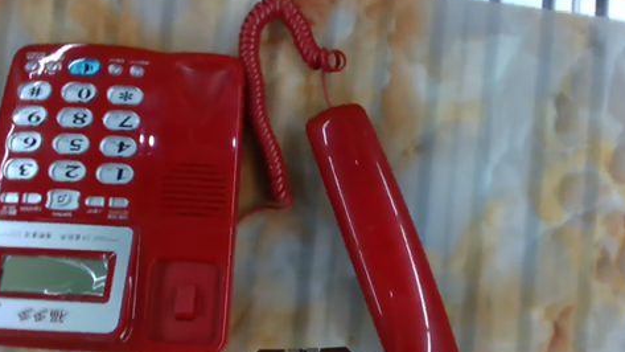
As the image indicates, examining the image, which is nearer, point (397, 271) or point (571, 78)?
point (397, 271)

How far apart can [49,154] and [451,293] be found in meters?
0.288

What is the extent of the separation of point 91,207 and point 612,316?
364 mm

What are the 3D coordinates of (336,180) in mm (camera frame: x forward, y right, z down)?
(400, 16, 3)

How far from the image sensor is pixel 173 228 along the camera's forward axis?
379mm

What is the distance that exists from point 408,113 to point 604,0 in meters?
0.168

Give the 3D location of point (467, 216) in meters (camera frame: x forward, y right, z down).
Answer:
(0.430, 0.111, 0.029)

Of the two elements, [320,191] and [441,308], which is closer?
[441,308]

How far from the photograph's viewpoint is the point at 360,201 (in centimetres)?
39.6

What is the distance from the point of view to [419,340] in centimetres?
38.3

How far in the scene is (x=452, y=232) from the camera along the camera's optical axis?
1.405 feet

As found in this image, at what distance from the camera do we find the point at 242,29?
431 mm

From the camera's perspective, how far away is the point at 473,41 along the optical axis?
17.54 inches

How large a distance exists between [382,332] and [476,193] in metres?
0.123

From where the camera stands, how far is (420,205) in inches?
16.94

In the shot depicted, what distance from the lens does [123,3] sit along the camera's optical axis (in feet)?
1.461

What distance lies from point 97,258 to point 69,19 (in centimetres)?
18.7

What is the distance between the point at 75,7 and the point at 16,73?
2.76 inches

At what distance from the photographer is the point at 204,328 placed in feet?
1.223

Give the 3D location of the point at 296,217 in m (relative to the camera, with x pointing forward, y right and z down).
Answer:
(0.427, -0.011, 0.030)

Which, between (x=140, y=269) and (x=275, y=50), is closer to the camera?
(x=140, y=269)
